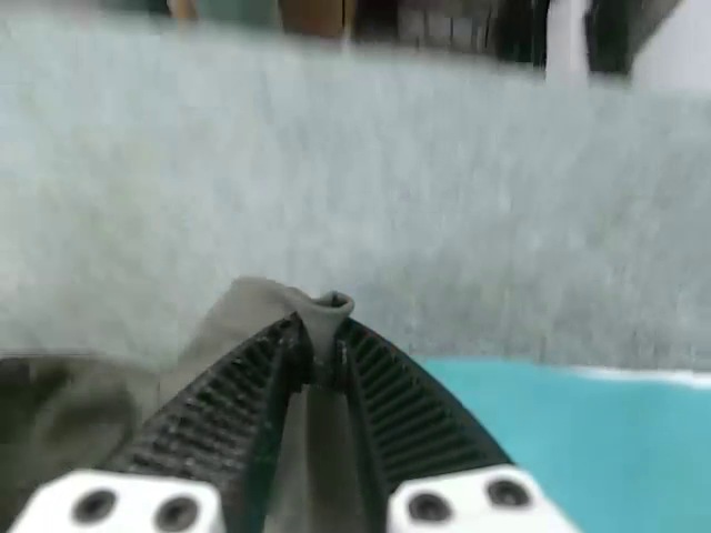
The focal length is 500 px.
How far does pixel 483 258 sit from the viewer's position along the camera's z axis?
0.301 meters

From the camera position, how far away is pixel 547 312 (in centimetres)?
29.0

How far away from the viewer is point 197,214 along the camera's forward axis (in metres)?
0.311

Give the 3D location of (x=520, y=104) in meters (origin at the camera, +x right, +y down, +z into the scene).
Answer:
(0.114, -0.104, 0.339)

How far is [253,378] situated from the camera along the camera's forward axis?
0.352ft

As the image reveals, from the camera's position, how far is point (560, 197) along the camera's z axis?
31.6 cm

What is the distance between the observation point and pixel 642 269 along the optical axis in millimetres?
300

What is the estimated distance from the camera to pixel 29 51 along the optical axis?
35.4cm

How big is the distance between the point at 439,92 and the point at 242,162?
0.459ft

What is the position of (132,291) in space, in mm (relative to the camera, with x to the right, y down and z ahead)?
(-126, 18, 294)

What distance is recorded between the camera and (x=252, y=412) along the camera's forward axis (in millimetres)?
98

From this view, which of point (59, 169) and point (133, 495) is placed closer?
point (133, 495)

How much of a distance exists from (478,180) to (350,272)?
10.2cm

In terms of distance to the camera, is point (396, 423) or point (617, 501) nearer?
point (396, 423)

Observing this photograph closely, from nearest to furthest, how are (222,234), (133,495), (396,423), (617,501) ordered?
(133,495)
(396,423)
(617,501)
(222,234)

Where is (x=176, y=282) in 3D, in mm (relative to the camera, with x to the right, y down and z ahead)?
(-101, 13, 296)

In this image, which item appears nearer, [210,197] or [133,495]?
[133,495]

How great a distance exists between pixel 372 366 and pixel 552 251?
223 millimetres

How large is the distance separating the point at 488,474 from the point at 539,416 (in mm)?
175

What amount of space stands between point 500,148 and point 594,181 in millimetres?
62

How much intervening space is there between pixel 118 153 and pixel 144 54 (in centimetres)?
7.9

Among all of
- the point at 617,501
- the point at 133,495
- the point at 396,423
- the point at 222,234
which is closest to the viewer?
the point at 133,495

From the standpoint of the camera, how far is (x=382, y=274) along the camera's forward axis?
11.72 inches
